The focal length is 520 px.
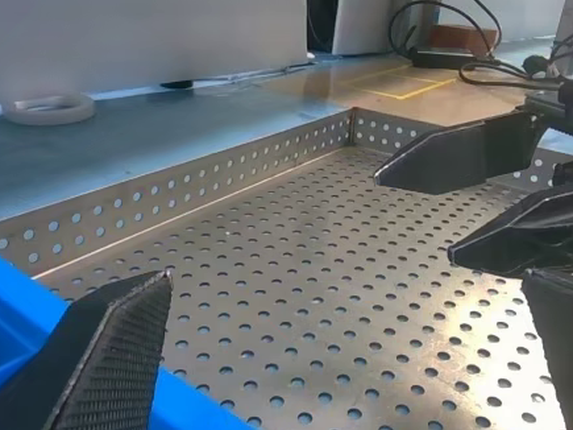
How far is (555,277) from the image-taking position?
9.3 cm

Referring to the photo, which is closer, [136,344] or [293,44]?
[136,344]

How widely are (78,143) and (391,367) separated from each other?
0.404m

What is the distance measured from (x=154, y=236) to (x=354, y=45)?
815 mm

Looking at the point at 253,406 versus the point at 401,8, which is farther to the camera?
the point at 401,8

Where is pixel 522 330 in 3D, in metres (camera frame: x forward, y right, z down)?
(0.264, 0.124, 0.060)

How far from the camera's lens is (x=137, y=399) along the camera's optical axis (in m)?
0.084

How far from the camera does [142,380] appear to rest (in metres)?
0.087

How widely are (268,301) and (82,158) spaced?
0.910ft

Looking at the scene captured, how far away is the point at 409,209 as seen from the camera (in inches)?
16.02

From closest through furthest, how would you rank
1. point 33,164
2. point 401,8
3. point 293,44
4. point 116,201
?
point 116,201, point 33,164, point 293,44, point 401,8

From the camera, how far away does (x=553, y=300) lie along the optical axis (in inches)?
3.59

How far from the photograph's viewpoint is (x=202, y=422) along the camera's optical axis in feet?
0.456

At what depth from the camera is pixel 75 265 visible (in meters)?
0.313

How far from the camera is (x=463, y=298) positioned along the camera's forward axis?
29.0 centimetres

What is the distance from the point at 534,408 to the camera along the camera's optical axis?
0.213 m

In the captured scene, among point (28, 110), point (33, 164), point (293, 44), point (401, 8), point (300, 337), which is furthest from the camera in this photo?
point (401, 8)

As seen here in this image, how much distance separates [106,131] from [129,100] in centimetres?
13.2

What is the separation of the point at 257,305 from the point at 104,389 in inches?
8.25

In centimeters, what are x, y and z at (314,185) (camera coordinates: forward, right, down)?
(44.7, 2.4, -2.5)

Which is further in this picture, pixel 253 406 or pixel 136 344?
pixel 253 406

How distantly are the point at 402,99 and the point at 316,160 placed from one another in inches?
11.89

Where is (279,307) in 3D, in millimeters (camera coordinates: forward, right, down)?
(278, -3, 51)
